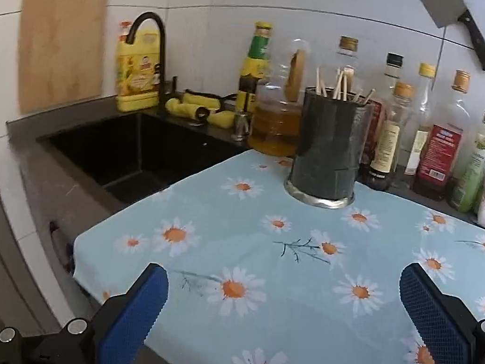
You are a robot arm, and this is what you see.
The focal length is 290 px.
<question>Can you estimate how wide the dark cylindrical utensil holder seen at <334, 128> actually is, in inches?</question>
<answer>I'd put it at 3.8 inches.</answer>
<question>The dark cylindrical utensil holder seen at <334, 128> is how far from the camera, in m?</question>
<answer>About 0.389 meters.</answer>
